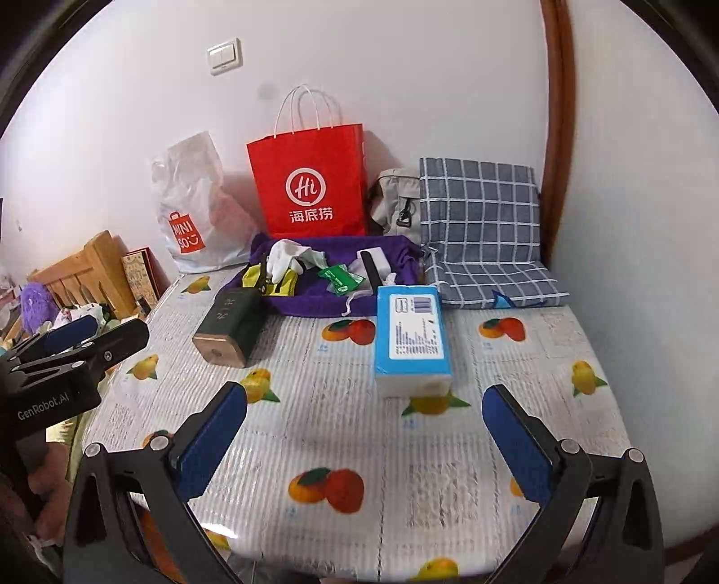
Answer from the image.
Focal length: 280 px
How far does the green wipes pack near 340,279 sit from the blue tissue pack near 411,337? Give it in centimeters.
20.1 cm.

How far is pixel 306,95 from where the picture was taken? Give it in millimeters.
492 mm.

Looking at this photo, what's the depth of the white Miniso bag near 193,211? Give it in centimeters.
47.2 cm.

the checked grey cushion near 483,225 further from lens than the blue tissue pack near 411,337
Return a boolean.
True

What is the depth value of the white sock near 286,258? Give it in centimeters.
47.6 cm.

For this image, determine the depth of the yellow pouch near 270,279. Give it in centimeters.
49.8 cm.

